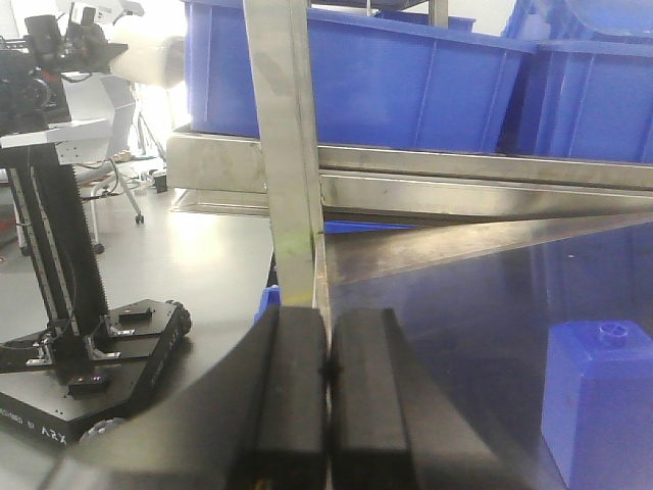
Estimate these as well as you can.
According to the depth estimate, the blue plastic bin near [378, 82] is 666 millimetres from the camera.
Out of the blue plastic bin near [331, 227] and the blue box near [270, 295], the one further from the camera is the blue box.
